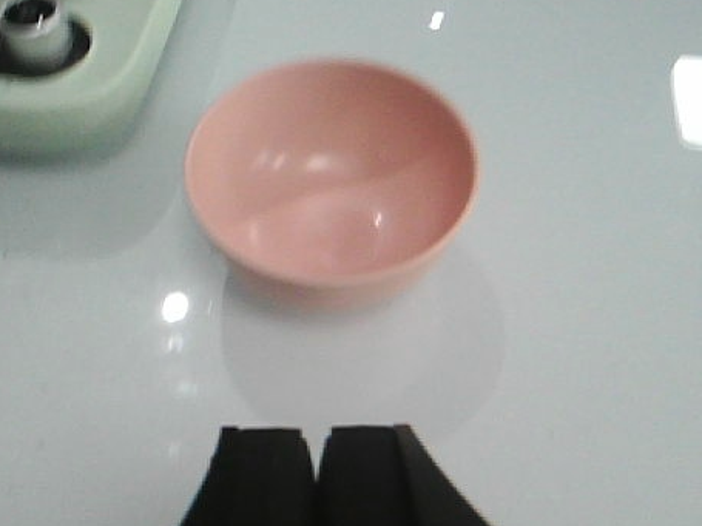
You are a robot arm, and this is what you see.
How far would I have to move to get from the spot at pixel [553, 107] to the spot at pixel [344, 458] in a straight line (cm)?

~39.6 cm

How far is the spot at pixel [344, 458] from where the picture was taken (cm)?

~10.3 cm

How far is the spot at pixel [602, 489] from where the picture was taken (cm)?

~32.7 cm

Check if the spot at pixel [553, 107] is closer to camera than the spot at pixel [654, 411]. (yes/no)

No

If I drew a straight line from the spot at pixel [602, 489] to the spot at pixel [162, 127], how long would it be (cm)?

~29.7 cm

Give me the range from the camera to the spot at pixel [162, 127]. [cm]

~43.7 cm

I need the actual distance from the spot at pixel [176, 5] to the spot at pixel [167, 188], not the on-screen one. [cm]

~10.6 cm

